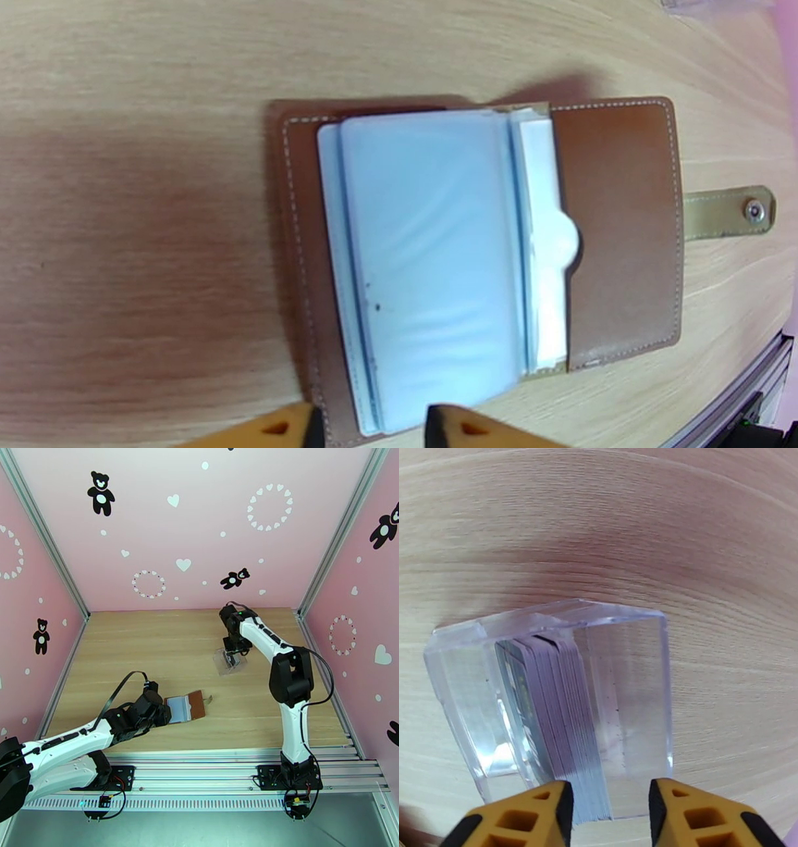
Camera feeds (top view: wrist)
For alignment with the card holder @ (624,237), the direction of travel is right.
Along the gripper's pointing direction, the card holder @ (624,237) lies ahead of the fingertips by 7 centimetres.
